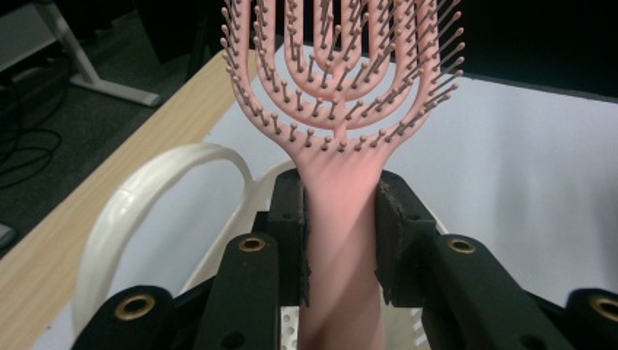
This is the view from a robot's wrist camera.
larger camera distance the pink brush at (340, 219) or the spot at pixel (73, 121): the spot at pixel (73, 121)
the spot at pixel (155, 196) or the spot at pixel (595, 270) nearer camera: the spot at pixel (155, 196)
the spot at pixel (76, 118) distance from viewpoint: 1.387 metres
